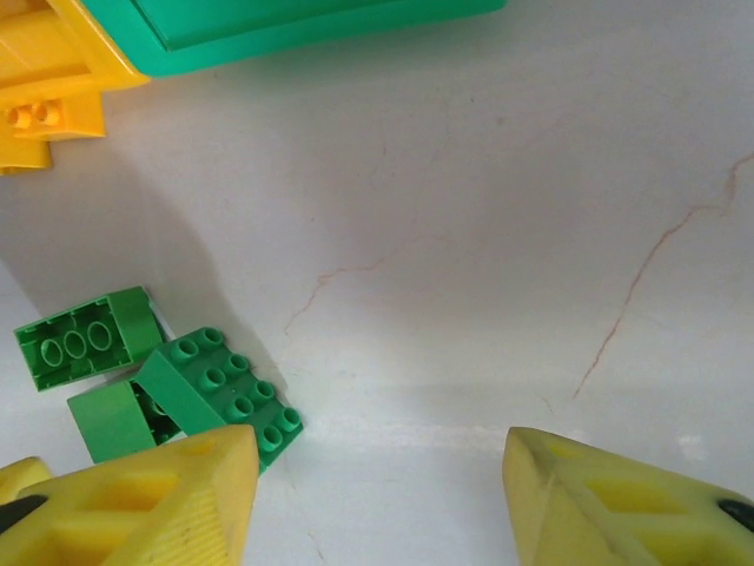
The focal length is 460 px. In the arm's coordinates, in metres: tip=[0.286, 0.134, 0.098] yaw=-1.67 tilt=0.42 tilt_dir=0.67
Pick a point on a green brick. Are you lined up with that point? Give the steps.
Green brick: at (119, 419)
Where the gripper would land: (447, 336)
Offset right in the picture ~ -0.130 m
Offset up in the picture ~ -0.039 m
Picture right, in the arm's axes = (cos(yaw), sin(yaw)) = (cos(-1.67), sin(-1.67)) = (-0.099, -0.995)
Picture up, in the arm's axes = (-sin(yaw), cos(yaw)) = (0.995, -0.099)
Move = offset right * picture right + offset up * picture up = -0.130 * (-0.099, -0.995) + (-0.039) * (0.995, -0.099) = (-0.026, 0.133) m
Goal = tip + move = (0.286, 0.134) + (-0.026, 0.133) = (0.260, 0.267) m
Length of the move = sqrt((-0.026)**2 + 0.133**2) = 0.136 m
Lined up (within 0.02 m)? 0.136 >= 0.02, so no
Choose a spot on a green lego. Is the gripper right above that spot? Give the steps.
Green lego: at (203, 383)
Where the gripper would land: (447, 336)
Offset right in the picture ~ -0.089 m
Offset up in the picture ~ -0.019 m
Picture right, in the arm's axes = (cos(yaw), sin(yaw)) = (cos(-1.67), sin(-1.67)) = (-0.099, -0.995)
Picture up, in the arm's axes = (-sin(yaw), cos(yaw)) = (0.995, -0.099)
Move = offset right * picture right + offset up * picture up = -0.089 * (-0.099, -0.995) + (-0.019) * (0.995, -0.099) = (-0.010, 0.090) m
Goal = tip + move = (0.286, 0.134) + (-0.010, 0.090) = (0.276, 0.224) m
Length of the move = sqrt((-0.010)**2 + 0.090**2) = 0.091 m
Lined up (within 0.02 m)? 0.091 >= 0.02, so no
